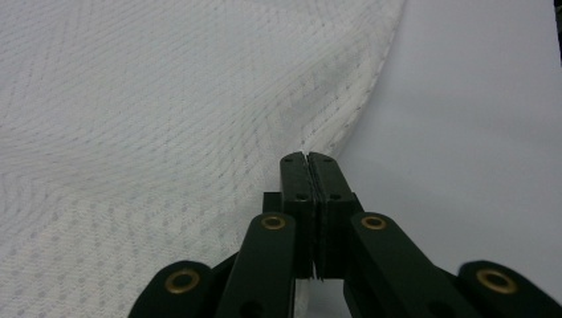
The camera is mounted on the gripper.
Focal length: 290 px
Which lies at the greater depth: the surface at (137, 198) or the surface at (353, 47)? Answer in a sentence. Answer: Between the surface at (137, 198) and the surface at (353, 47), the object deeper in the scene is the surface at (353, 47).
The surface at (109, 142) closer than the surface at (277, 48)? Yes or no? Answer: yes
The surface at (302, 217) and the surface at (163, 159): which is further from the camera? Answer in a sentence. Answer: Of the surface at (302, 217) and the surface at (163, 159), the one farther from the camera is the surface at (163, 159).
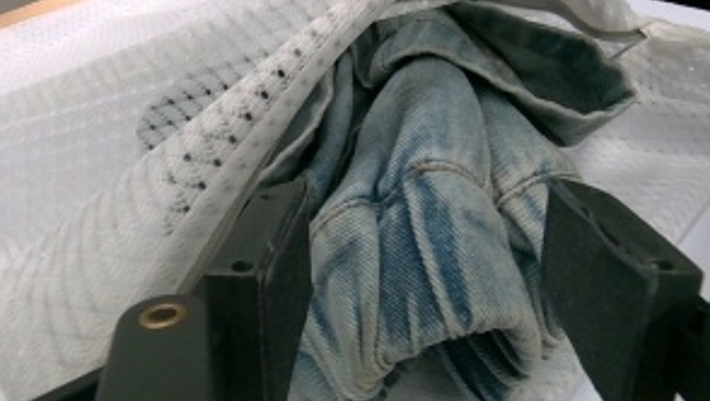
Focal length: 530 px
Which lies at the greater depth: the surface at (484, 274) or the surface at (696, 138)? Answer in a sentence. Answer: Between the surface at (484, 274) and the surface at (696, 138), the object deeper in the scene is the surface at (696, 138).
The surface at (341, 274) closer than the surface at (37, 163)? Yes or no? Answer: yes
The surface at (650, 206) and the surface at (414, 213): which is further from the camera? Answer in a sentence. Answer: Of the surface at (650, 206) and the surface at (414, 213), the one farther from the camera is the surface at (650, 206).
